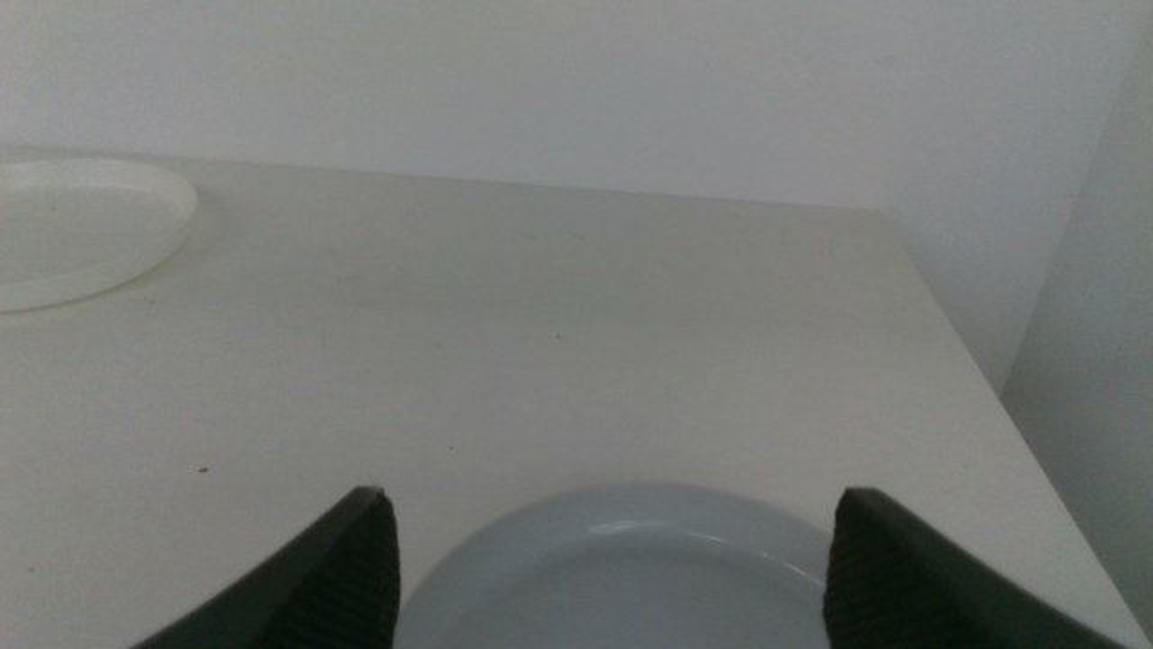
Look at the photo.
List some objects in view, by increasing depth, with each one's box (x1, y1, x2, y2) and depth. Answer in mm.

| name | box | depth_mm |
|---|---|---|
| white plate | [395, 485, 831, 649] | 303 |
| white plate | [0, 159, 196, 312] | 533 |

